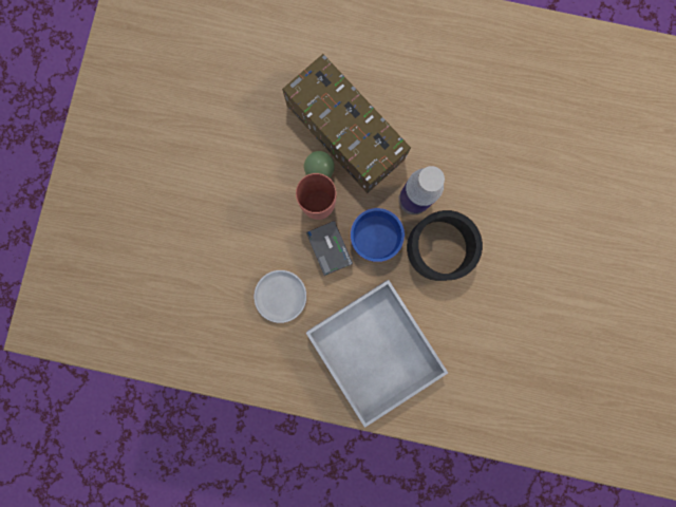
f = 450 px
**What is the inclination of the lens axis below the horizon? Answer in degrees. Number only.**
85

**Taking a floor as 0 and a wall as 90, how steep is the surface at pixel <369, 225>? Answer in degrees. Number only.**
1

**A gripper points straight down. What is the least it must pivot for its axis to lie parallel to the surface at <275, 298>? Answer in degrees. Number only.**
90

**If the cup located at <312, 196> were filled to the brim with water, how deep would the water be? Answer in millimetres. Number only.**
78

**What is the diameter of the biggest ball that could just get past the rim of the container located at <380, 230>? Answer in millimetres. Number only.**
66

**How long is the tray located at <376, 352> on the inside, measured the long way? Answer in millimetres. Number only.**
137

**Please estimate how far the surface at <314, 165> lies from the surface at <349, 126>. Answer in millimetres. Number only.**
69

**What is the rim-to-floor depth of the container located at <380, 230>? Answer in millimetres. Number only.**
28

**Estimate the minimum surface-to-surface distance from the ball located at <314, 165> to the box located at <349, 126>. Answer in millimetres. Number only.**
7

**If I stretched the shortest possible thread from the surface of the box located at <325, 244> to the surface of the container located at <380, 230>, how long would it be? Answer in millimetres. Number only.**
9

